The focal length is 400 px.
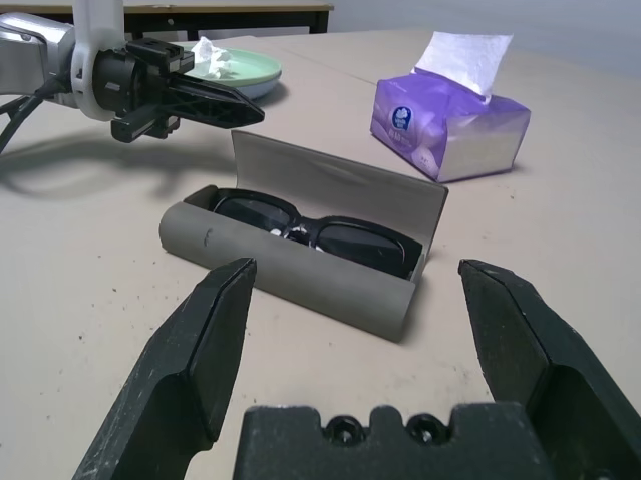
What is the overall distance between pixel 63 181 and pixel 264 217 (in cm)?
16.0

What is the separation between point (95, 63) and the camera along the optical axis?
10.28 inches

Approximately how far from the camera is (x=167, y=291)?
0.21 meters

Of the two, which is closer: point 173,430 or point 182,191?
point 173,430

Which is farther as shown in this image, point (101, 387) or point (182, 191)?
point (182, 191)

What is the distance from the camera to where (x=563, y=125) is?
532mm

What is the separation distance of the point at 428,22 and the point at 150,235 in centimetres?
161.3

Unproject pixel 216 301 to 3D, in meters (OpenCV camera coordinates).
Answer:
(-0.026, 0.015, 0.098)

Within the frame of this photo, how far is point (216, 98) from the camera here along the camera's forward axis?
0.29 m

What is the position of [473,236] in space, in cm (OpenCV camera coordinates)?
(11.1, -0.2, 28.6)

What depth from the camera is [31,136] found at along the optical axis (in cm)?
33.1

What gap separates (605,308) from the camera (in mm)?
238

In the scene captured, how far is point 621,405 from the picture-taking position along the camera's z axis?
7.0 centimetres

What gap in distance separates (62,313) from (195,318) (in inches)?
5.37

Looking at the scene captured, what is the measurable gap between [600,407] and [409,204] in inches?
7.58

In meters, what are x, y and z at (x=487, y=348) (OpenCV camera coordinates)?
(0.044, 0.029, 0.104)

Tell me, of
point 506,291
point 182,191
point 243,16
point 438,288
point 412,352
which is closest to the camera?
point 506,291

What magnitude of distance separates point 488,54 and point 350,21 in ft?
5.56

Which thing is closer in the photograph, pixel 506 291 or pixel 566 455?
pixel 566 455

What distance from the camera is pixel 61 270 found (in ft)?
0.69

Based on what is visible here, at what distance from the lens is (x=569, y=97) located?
0.67 m

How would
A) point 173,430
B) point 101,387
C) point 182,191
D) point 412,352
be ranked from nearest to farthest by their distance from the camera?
1. point 173,430
2. point 101,387
3. point 412,352
4. point 182,191

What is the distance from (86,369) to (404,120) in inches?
12.22
